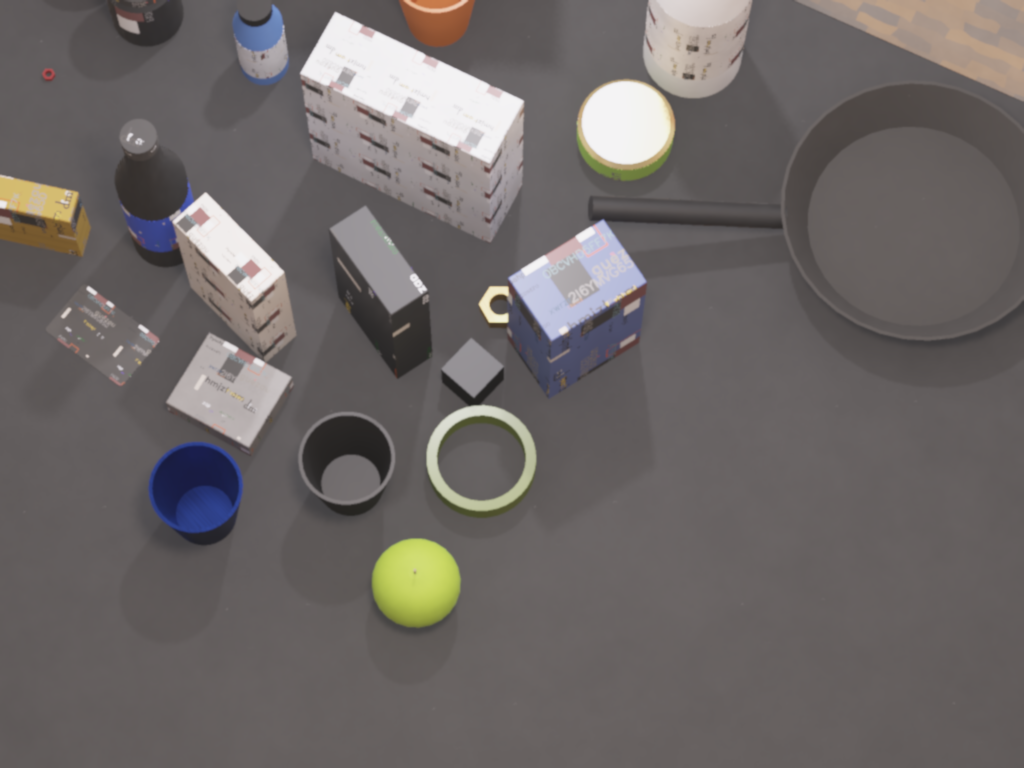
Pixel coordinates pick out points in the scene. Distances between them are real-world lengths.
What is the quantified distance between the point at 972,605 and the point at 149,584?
69.6 cm

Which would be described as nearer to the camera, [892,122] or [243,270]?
[243,270]

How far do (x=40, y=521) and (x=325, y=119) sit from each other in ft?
1.376

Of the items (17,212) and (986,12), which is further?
(986,12)

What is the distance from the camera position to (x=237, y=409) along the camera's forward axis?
8.878 ft

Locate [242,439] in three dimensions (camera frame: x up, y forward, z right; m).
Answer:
(-0.047, 2.698, -0.229)

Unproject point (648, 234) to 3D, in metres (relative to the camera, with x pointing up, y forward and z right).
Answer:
(0.131, 2.785, 0.120)

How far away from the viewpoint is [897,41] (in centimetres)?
352.2

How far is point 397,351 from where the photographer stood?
2674 mm

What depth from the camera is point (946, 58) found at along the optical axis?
3516 mm

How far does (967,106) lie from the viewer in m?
2.785

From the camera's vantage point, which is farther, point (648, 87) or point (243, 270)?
point (648, 87)

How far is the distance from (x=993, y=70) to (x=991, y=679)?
1043 mm

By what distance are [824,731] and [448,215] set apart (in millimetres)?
551

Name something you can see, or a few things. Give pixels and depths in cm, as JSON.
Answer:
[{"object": "pan", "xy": [891, 210], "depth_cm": 278.8}]

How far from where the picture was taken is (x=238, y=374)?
2715 mm

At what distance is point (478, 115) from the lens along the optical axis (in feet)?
8.564

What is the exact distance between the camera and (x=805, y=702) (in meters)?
2.659
